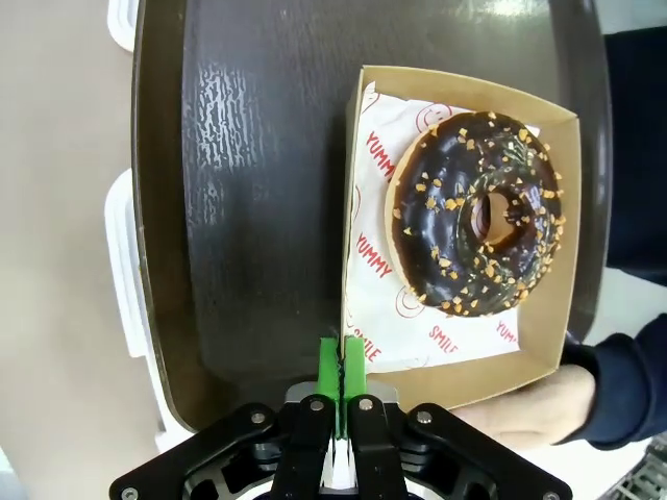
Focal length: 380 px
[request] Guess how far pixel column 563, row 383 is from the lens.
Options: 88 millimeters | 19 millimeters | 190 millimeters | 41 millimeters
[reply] 190 millimeters
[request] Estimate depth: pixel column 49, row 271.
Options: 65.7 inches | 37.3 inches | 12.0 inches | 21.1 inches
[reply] 12.0 inches
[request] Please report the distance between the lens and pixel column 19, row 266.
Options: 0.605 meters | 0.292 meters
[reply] 0.292 meters
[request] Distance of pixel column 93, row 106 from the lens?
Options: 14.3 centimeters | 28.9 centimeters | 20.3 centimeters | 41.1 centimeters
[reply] 28.9 centimeters
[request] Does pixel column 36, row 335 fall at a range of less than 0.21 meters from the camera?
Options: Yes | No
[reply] No
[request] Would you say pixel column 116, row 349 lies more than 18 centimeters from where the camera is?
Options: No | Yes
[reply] Yes
